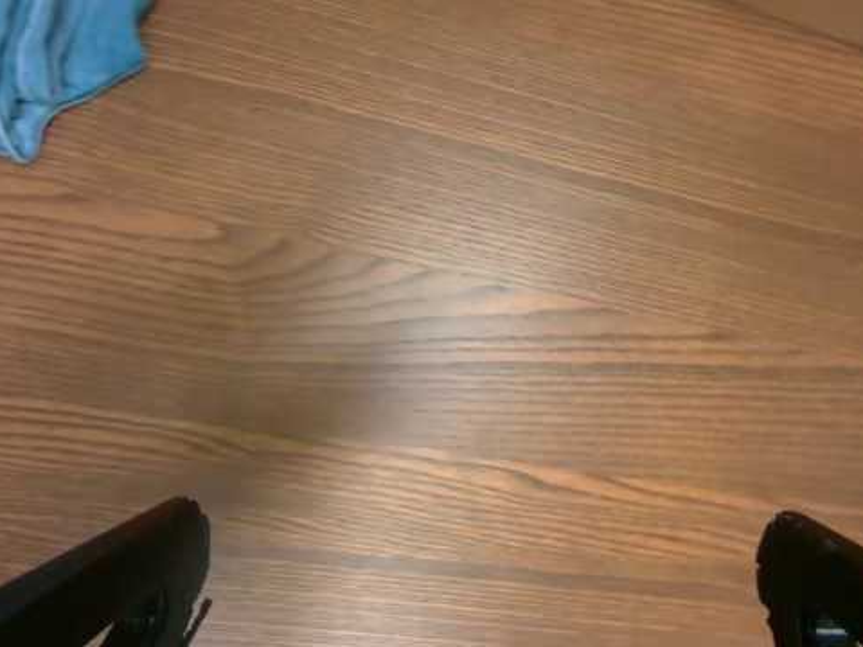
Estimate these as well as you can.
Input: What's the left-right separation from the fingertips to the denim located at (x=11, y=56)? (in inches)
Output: The arm's lateral step to align the jaws with the denim located at (x=11, y=56) is 9.8in to the left.
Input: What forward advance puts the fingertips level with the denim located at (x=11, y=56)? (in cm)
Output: Along the gripper's pointing direction, the denim located at (x=11, y=56) lies ahead of the fingertips by 26.2cm.
